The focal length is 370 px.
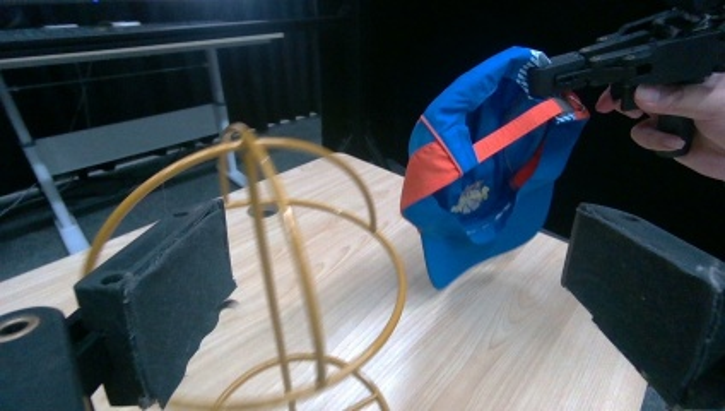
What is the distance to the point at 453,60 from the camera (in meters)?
1.46

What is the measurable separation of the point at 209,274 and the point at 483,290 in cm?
41.4

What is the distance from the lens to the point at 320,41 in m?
1.49

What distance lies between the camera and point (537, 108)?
0.982 ft

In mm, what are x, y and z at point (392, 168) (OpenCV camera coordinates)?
(155, -194, 1936)

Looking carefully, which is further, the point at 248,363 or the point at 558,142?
the point at 248,363

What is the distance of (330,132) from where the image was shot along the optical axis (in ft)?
5.63

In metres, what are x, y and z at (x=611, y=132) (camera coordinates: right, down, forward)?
(0.756, -0.223, 1.120)

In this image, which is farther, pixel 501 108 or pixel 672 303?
pixel 501 108

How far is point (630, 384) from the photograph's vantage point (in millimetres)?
342

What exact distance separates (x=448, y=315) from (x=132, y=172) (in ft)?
6.80

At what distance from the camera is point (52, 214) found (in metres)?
1.63

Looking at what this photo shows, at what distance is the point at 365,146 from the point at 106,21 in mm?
1236

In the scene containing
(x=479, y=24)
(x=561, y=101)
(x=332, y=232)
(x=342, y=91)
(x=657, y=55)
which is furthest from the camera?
(x=342, y=91)

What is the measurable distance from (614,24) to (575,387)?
1.11 metres

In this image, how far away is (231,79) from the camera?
2.26 m

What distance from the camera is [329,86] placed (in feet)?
5.25
